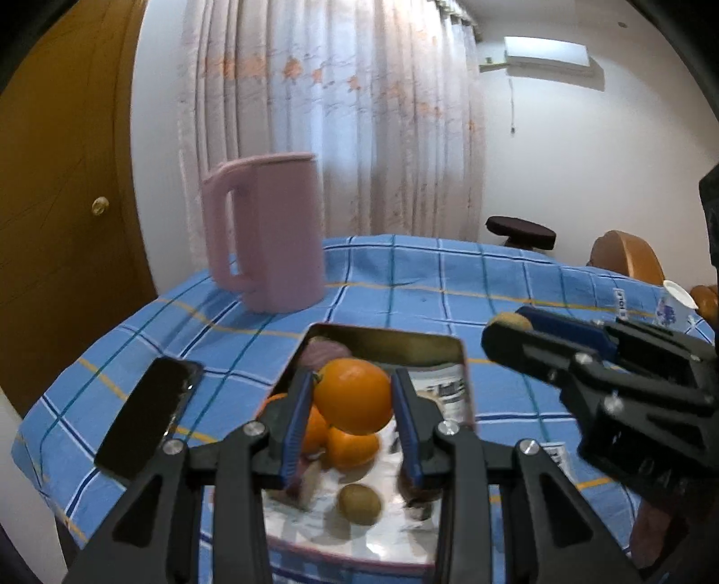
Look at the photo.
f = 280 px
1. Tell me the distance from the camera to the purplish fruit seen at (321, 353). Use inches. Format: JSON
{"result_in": 8.8}
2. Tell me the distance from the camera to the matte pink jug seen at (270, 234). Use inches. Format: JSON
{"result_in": 12.9}
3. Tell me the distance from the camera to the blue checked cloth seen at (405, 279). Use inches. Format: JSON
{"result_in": 17.2}
